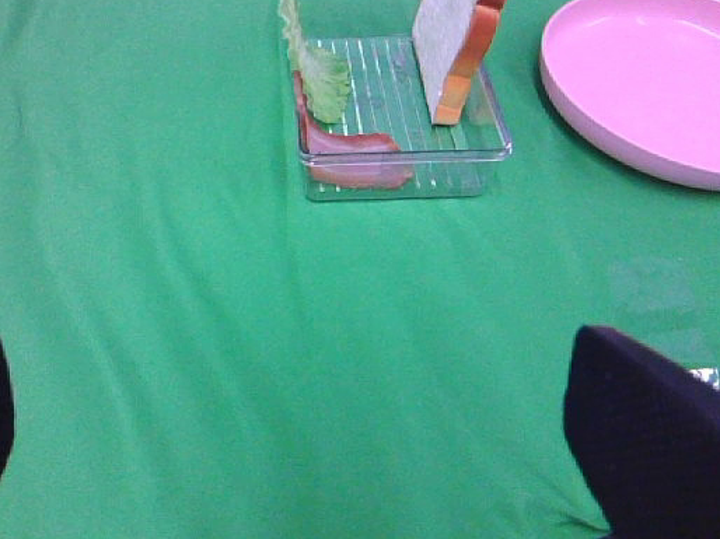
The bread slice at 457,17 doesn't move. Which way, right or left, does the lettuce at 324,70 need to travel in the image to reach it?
Right
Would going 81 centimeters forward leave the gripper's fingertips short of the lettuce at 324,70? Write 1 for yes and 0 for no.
0
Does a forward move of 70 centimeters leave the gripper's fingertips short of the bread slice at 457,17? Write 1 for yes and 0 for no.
0
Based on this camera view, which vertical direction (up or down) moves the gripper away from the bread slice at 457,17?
Down
